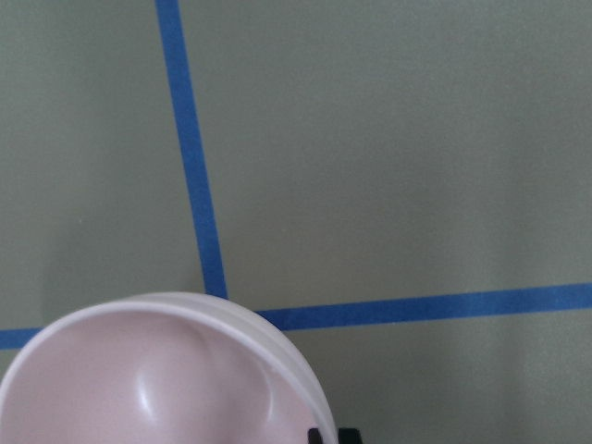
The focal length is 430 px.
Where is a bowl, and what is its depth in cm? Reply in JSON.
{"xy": [139, 379], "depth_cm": 18.8}
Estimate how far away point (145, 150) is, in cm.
18.9
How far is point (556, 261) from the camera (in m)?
0.17
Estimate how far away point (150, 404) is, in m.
0.19
